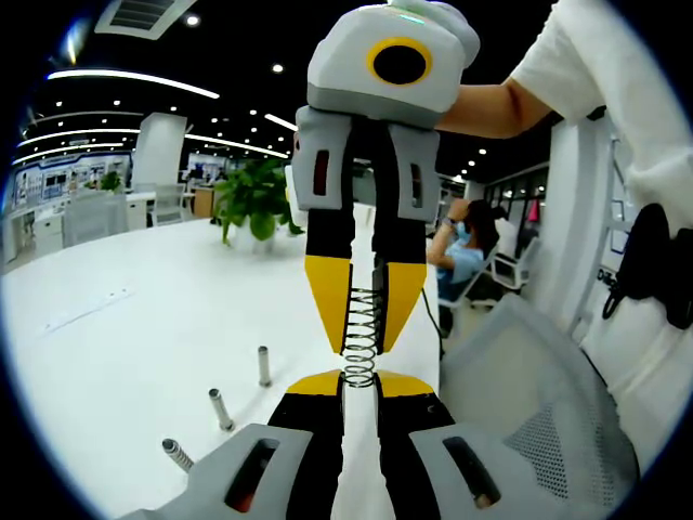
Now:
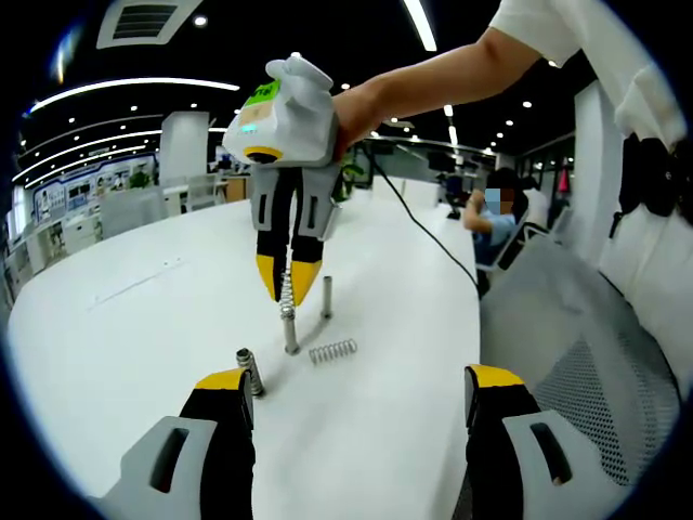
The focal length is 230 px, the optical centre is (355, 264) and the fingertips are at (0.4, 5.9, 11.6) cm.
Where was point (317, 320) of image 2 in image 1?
[257, 389]
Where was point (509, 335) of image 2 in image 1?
[470, 399]
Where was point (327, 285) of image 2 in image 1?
[263, 356]
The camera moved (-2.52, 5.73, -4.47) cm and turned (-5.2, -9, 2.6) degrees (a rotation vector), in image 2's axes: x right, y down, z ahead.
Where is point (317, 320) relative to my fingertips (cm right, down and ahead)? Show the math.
Match in image 1: (257, 389)
Lens distortion: too large to triangulate
Depth by eye ≈ 30.6 cm
Right of the camera ≈ -5.2 cm
Down from the camera ≈ 7.7 cm
From the fingertips = (right, down, depth) − fingertips = (-5.2, 7.7, 30.6) − (0.4, 5.9, 11.6) = (-5.6, 1.8, 19.0) cm
Would closing now pinch that exact spot? no
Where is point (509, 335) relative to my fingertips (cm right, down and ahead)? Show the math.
Match in image 1: (470, 399)
Lens distortion: too large to triangulate
Depth by eye ≈ 26.4 cm
Right of the camera ≈ 21.9 cm
Down from the camera ≈ 10.2 cm
From the fingertips = (right, down, depth) − fingertips = (21.9, 10.2, 26.4) − (0.4, 5.9, 11.6) = (21.5, 4.3, 14.8) cm
Would closing now pinch that exact spot? no
